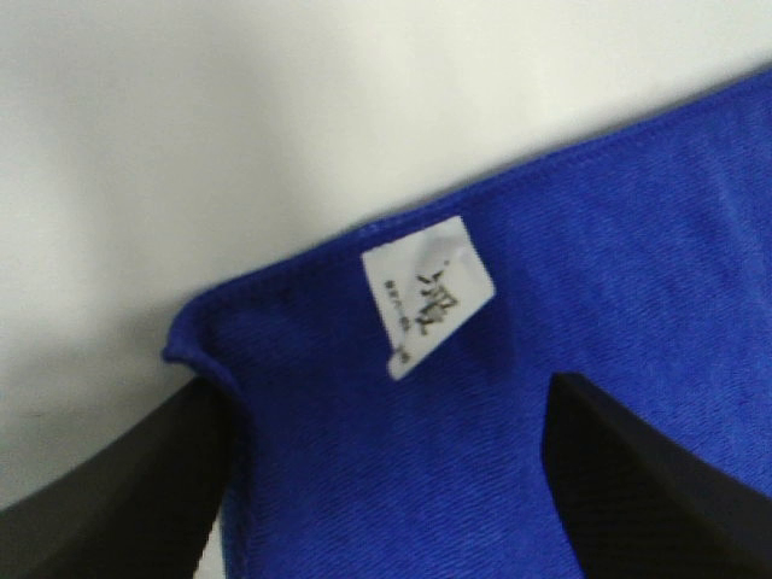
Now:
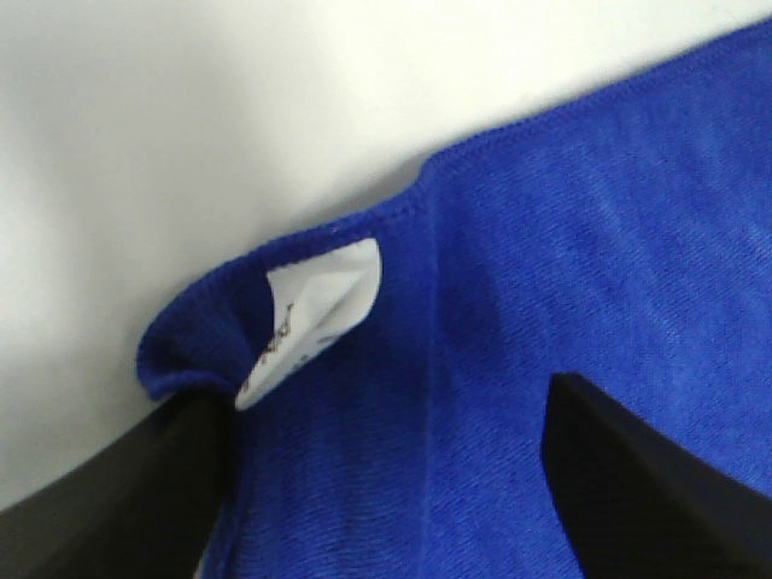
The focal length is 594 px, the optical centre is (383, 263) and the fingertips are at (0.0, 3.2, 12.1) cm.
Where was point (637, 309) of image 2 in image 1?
[748, 296]
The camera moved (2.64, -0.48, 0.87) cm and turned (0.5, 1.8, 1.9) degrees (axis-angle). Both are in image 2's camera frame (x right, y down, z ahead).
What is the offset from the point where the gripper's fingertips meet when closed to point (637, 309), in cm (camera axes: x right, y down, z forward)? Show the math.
Match in image 1: (748, 296)
Lens distortion: small
Corrected for the turn = (748, 296) rotated by (-0.5, -1.8, -1.9) degrees = (724, 289)
Disparity in x = 724 − 637 = 87 px
Pixels from centre = 724 − 383 = 341 px
Depth = (focal length × move right − pixels from centre × move ahead) / disparity = (594 × 2.64 − 341 × 0.87) / 87 = (1568.16 − 296.67) / 87 = 1271.49 / 87 = 14.6 cm
Right of the camera = (x − centre x) × depth / focal length = (637 − 383) × 14.6 / 594 = 6.2 cm
Down from the camera = (y − centre y) × depth / focal length = (309 − 263) × 14.6 / 594 = 1.1 cm
Offset = (right, down, depth) − fingertips = (6.2, 1.1, 14.6) − (0.0, 3.2, 12.1) = (6.2, -2.1, 2.5) cm
Between the fingers? no
